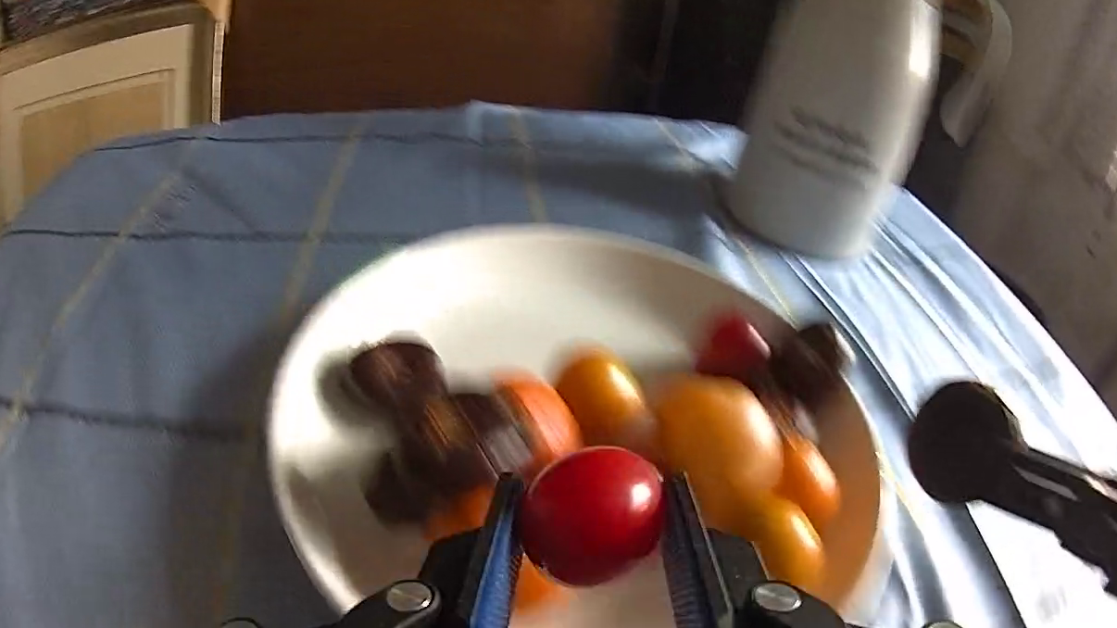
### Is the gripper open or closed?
Closed around an object

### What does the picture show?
A gripper is over a white plate of small red, orange and dark brown items on a table with a blue cloth, with a white container behind it.

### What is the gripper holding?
It is holding a shiny, round red item that looks like a cherry tomato.

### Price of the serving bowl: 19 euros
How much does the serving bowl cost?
19 euros

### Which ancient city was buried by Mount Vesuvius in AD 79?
Pompeii was buried by the eruption of Mount Vesuvius in AD 79.

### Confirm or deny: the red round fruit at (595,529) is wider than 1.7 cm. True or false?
True

